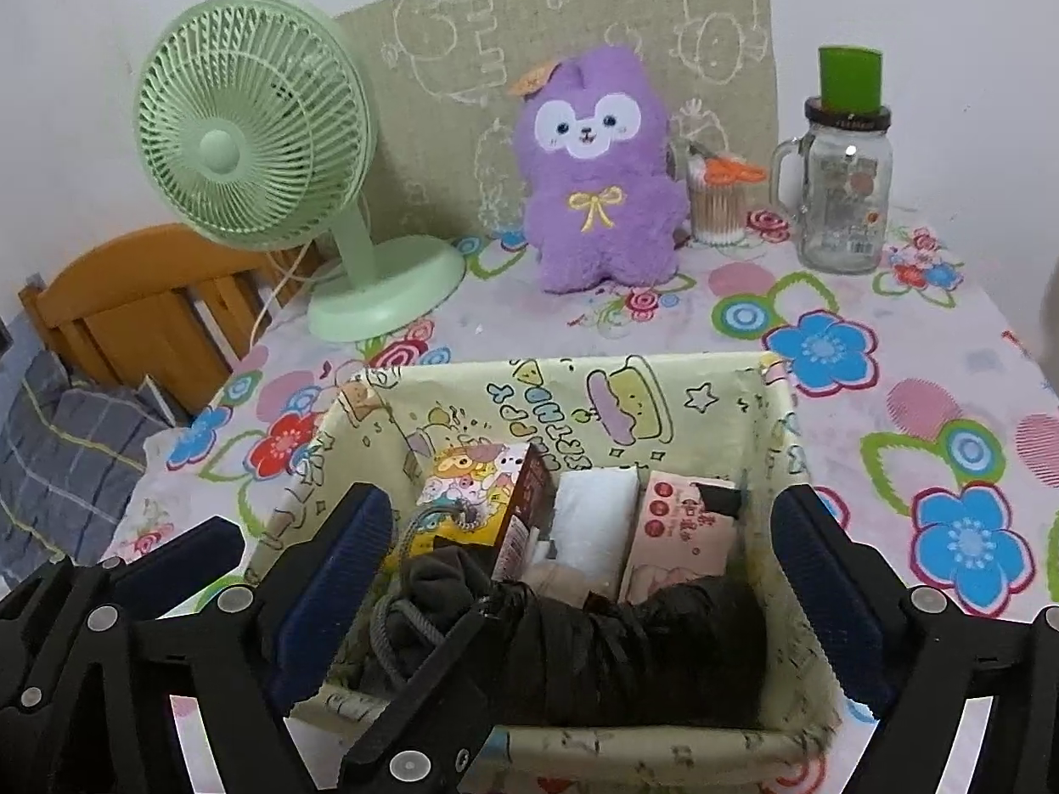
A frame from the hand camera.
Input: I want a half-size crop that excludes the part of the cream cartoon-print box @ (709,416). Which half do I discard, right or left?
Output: right
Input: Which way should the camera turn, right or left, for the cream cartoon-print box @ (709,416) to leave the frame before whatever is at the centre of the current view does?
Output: left
